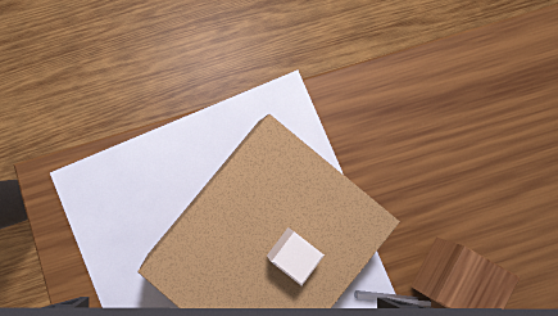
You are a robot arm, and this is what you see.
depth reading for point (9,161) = 113 cm
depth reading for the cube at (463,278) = 45 cm
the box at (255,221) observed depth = 39 cm
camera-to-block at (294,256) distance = 37 cm
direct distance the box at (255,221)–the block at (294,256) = 4 cm
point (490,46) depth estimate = 51 cm
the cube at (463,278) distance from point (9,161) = 106 cm
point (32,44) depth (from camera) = 114 cm
